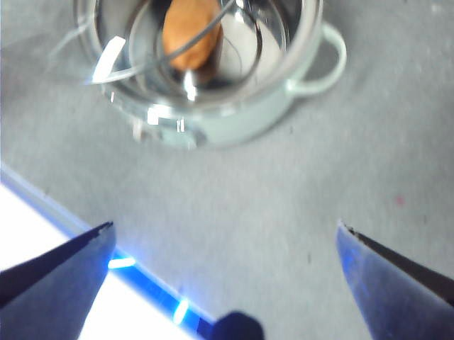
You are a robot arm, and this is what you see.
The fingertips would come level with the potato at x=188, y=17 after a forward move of 25.9 cm.
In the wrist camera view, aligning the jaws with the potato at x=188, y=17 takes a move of 4.6 cm to the left and 9.9 cm up.
